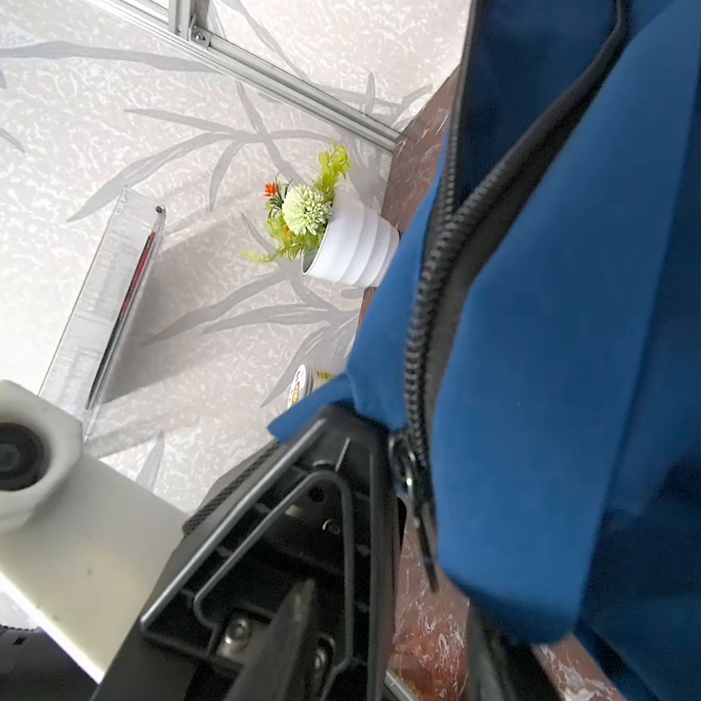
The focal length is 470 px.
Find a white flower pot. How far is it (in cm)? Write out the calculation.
Position in the image: (358, 247)
Edges: (341, 283), (371, 211)
Size in the image = sqrt((371 - 341)^2 + (283 - 211)^2) = 78 px
True size: about 10.6 cm
Depth = focal length * true size / size in the image = 470 * 10.6 / 78 = 63.9 cm
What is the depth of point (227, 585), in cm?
12.1
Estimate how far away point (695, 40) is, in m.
0.09
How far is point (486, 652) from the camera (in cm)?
7.4
